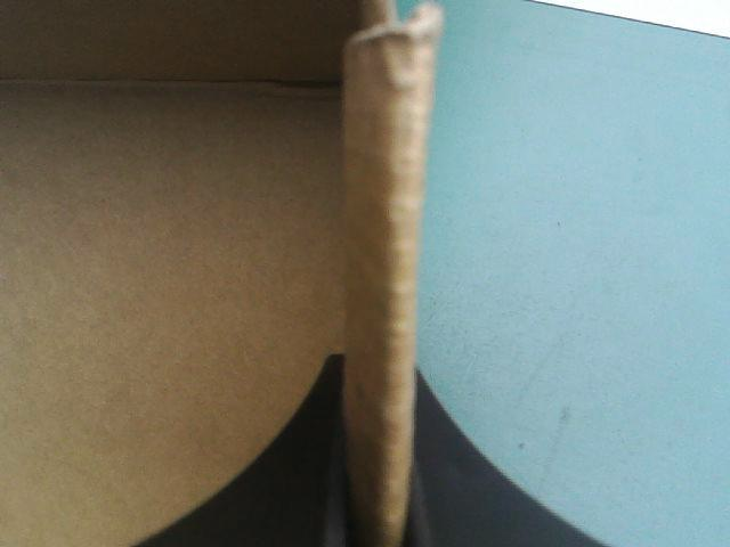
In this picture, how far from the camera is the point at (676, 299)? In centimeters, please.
41.8 centimeters.
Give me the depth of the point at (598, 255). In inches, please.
17.2 inches.
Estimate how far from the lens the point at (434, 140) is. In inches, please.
19.4 inches.
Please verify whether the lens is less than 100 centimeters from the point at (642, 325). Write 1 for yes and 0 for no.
1
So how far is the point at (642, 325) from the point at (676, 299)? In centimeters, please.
3.3 centimeters.
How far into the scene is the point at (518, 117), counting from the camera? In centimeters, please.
48.9 centimeters.
